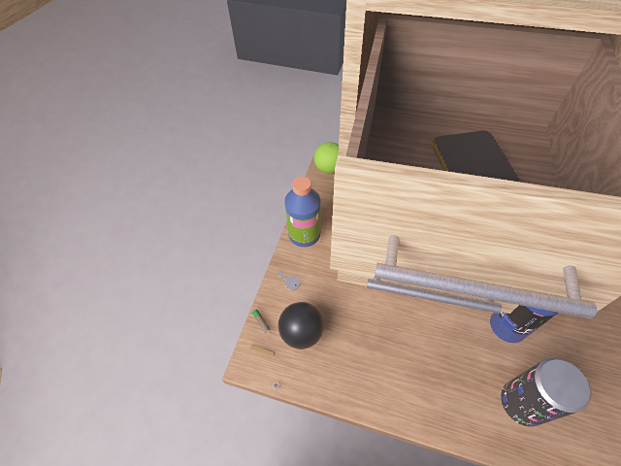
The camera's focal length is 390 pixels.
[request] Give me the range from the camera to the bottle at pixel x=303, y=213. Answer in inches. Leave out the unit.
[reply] 26.2
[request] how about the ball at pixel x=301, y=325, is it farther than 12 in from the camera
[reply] yes
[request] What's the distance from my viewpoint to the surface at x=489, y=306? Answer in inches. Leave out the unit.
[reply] 16.5
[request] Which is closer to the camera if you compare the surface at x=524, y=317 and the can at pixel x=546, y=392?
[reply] can at pixel x=546, y=392
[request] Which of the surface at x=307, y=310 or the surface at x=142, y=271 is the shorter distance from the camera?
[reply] surface at x=307, y=310
